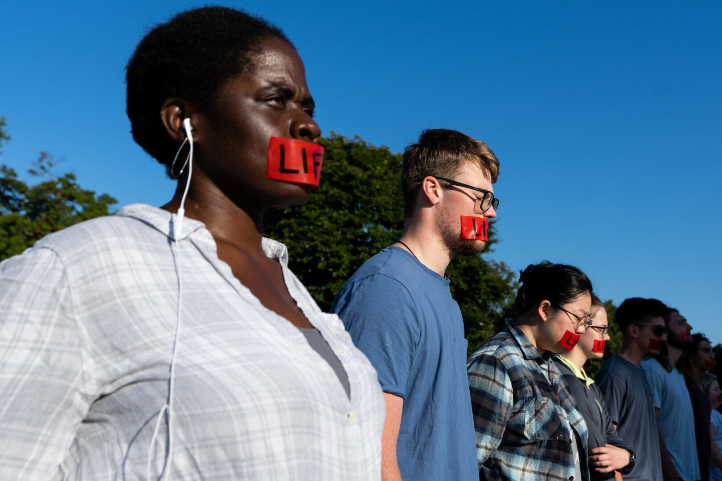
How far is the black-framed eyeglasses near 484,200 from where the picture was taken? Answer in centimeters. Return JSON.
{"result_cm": 183.2}
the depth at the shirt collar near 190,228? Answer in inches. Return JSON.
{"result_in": 49.1}
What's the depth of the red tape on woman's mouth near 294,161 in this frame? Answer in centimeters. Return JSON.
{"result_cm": 129.2}
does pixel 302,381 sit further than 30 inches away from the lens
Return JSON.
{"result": true}
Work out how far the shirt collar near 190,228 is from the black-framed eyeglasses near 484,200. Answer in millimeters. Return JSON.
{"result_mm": 746}
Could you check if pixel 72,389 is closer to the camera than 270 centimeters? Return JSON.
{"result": true}
